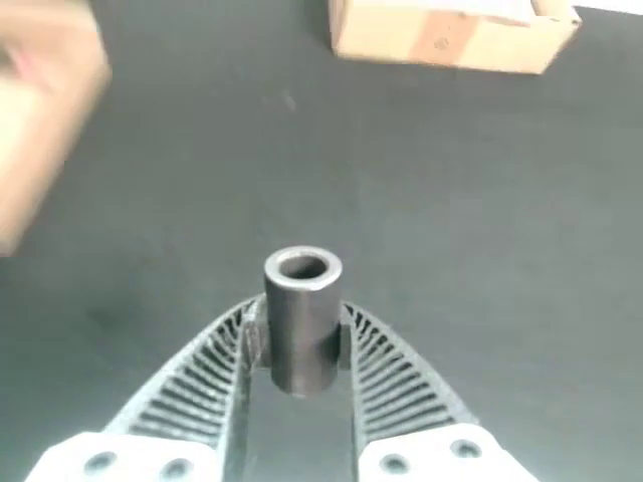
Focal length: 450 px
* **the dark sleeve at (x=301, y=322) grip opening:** 1.9 centimetres.
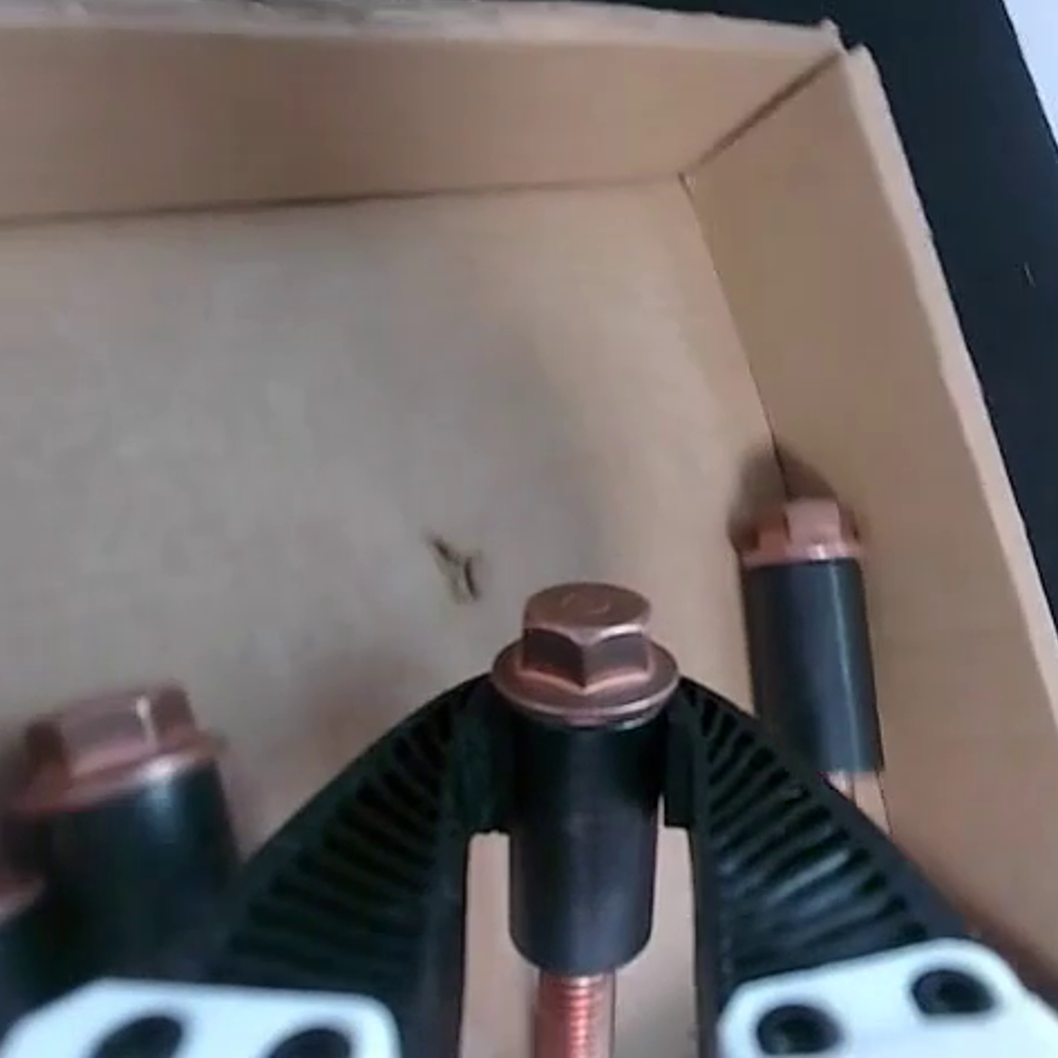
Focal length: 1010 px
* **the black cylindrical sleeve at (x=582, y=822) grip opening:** 1.7 centimetres.
